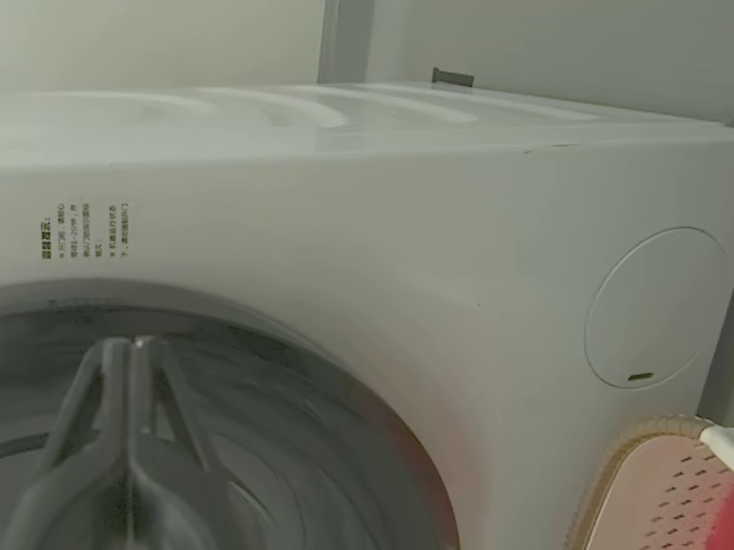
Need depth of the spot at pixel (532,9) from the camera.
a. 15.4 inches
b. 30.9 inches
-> b. 30.9 inches
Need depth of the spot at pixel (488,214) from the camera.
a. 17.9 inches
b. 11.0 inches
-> a. 17.9 inches
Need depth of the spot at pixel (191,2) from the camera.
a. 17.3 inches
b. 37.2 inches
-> b. 37.2 inches
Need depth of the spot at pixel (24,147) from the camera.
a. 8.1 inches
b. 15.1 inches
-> b. 15.1 inches
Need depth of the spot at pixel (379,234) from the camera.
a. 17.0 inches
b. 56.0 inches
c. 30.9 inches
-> a. 17.0 inches
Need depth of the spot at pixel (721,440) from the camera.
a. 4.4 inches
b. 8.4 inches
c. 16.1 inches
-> c. 16.1 inches
